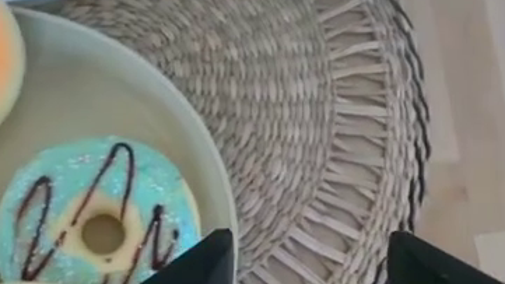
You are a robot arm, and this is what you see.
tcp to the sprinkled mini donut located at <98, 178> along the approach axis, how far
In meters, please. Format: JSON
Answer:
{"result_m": 0.080}
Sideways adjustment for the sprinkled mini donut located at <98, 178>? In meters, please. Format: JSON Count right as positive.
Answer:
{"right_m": -0.082}
